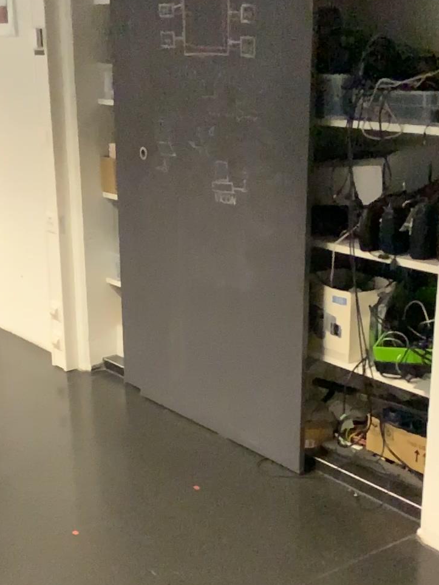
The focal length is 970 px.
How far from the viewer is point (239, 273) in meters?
3.50

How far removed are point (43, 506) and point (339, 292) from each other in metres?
1.24

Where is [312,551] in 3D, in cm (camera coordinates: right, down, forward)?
(28, 79, 290)

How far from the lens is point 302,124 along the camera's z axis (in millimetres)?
3126

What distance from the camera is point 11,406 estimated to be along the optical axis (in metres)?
4.07

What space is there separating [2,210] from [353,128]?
243 centimetres

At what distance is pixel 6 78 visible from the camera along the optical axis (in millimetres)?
4650

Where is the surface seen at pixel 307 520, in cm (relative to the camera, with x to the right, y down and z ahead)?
(29, 74, 309)

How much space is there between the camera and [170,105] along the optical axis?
367 cm

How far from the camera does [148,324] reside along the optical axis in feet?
13.4

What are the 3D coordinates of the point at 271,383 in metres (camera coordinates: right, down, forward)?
(0.19, 0.33, 3.47)

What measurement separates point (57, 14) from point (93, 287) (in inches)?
46.7

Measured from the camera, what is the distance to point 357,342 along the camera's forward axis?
3.23 m

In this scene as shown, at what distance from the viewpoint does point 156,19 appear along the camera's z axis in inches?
144

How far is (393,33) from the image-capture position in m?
3.38

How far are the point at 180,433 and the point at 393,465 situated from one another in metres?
0.93
